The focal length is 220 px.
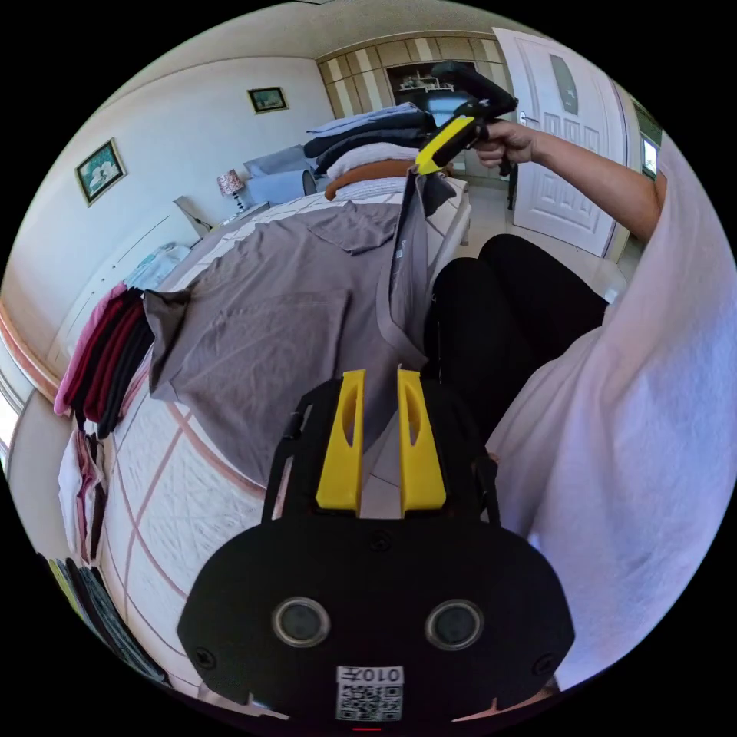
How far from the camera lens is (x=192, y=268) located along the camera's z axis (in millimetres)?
747

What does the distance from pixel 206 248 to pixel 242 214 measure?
1296mm

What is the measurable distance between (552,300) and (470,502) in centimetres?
34.3

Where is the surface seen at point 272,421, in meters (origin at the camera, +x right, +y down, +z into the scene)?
(-0.105, 0.047, 0.211)

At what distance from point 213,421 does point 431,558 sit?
0.248m

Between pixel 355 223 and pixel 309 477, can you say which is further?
pixel 355 223

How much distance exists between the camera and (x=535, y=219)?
4.210 ft

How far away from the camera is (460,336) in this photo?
0.295 meters

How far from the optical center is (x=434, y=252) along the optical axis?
15.85 inches

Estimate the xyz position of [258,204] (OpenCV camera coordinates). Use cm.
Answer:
(-126.8, -193.0, 174.7)

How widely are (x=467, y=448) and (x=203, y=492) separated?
266 millimetres

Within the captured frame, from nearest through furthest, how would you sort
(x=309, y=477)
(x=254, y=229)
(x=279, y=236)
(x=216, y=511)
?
(x=309, y=477) → (x=216, y=511) → (x=279, y=236) → (x=254, y=229)

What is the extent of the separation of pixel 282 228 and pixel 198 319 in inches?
16.79

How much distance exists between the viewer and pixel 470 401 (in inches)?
9.25

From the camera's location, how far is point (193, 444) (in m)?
0.199

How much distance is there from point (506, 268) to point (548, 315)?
13.6 cm

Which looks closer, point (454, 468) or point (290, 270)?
point (454, 468)

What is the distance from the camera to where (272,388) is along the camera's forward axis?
0.224 m

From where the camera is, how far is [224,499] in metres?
0.177

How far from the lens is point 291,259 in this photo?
0.371 metres

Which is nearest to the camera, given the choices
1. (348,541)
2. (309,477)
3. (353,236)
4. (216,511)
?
(348,541)

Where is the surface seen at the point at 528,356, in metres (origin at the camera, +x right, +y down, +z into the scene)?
(0.192, -0.024, 0.220)

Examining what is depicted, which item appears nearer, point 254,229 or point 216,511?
point 216,511
